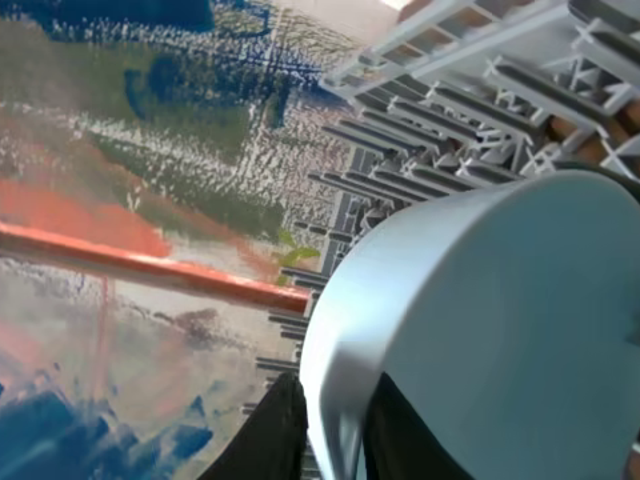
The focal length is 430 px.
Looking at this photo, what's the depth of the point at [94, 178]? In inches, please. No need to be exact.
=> 20
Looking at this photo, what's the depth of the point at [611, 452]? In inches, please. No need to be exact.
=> 6
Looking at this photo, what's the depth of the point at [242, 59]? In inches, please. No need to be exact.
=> 21
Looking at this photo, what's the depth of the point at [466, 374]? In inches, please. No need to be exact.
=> 5
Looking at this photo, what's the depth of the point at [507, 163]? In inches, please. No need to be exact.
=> 12
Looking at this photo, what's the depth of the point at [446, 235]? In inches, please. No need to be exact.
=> 3
